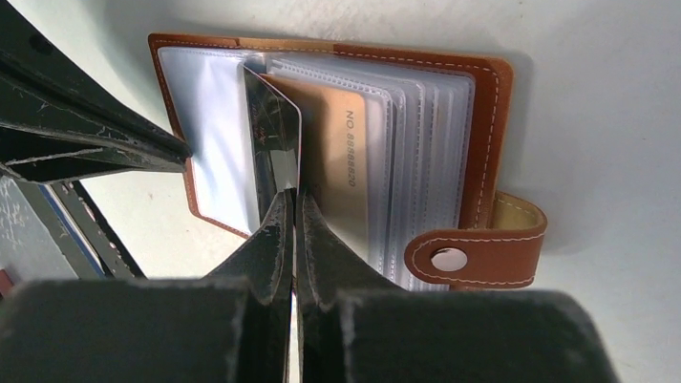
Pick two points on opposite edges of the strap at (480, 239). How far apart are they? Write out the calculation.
Real size ≈ 3.3 cm
Endpoints: (416, 237), (541, 242)
Apparent size = √((541 − 416)² + (242 − 237)²) = 125 px
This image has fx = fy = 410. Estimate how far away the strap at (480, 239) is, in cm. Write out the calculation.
Distance = focal length × real size / apparent size = 410 × 3.3 / 125 = 10.8 cm
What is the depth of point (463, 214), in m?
0.13
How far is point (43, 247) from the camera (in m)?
0.46
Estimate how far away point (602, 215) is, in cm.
11.3
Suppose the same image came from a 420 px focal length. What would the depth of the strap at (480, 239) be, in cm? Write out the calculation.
Distance = focal length × real size / apparent size = 420 × 3.3 / 125 = 11.1 cm
